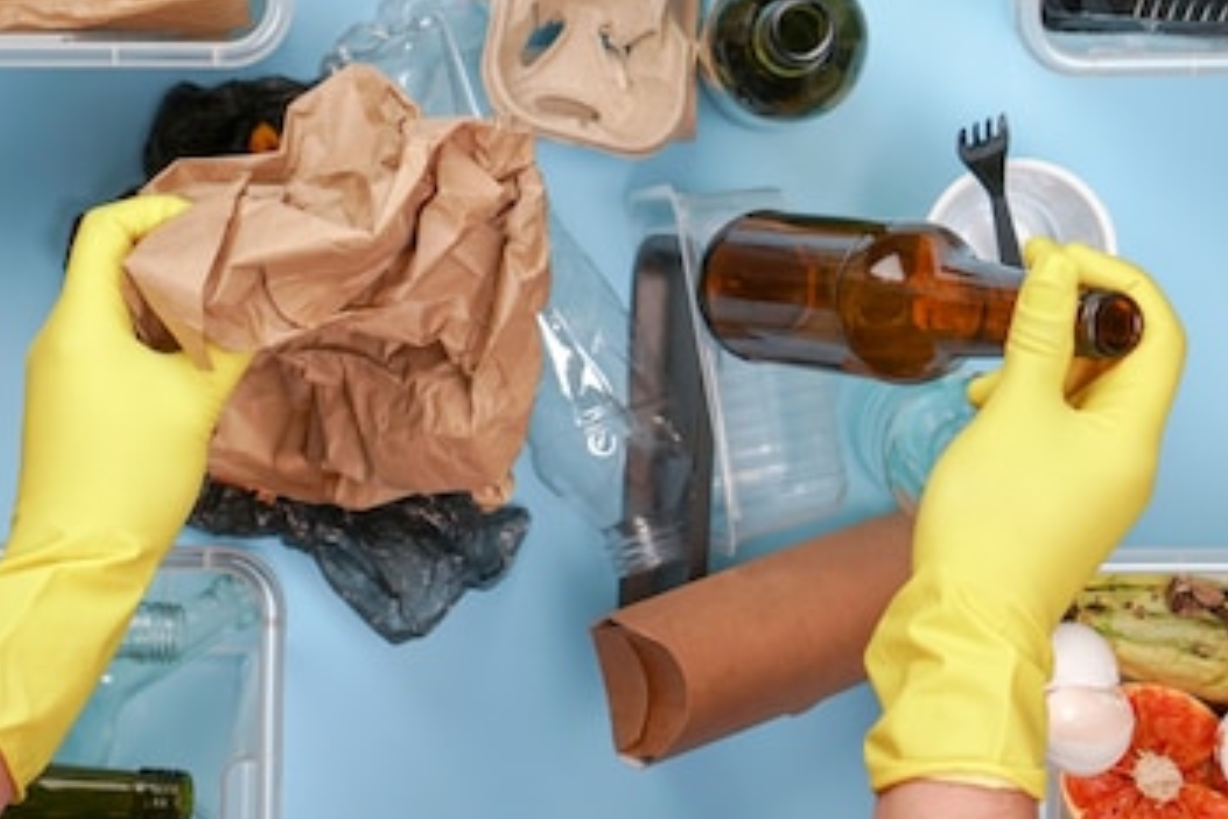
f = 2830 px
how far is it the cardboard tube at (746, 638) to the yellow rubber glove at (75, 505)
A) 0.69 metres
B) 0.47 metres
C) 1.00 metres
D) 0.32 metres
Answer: D
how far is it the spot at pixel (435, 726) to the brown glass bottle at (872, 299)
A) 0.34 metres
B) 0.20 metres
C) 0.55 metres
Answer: A
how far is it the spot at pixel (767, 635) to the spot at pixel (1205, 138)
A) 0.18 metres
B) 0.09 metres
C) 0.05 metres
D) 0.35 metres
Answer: D
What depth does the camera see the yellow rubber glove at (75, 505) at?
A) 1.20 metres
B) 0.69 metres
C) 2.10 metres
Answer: A
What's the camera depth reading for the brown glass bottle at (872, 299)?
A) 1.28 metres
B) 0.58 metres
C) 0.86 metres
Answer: A
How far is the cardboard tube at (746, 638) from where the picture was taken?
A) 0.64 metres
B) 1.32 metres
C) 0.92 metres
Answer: B
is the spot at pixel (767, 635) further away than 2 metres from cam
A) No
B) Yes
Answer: A
